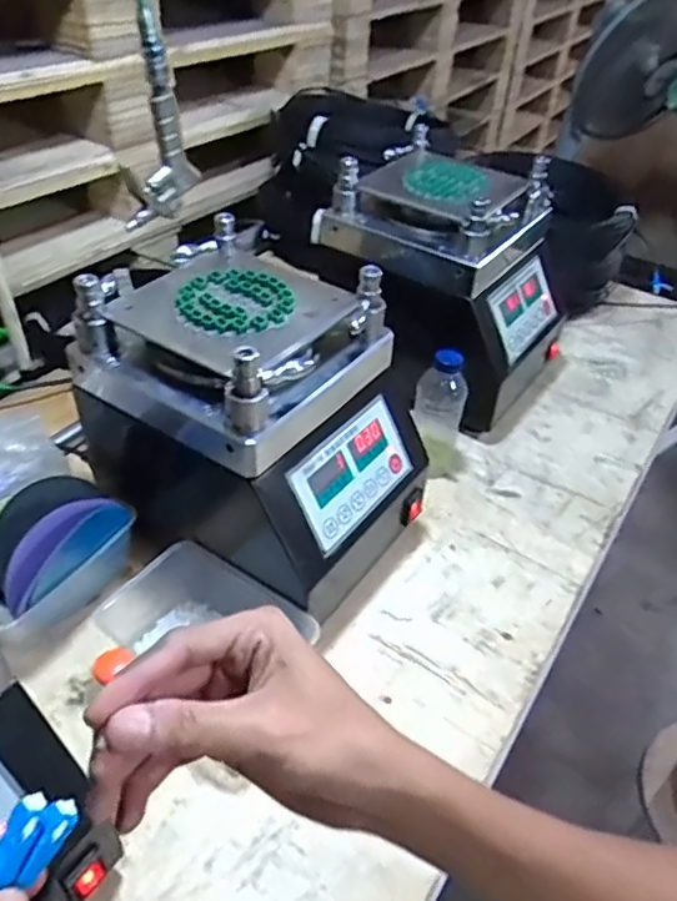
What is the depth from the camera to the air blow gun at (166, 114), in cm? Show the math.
Opposite edges: (139, 0), (166, 218)
Real size parallel to the image plane ≈ 20.2 cm
Apparent size = √((166 − 139)² + (218 − 0)²) = 220 px
Focal length ≈ 700 px
Depth = focal length × real size / apparent size = 700 × 20.2 / 220 = 64.3 cm
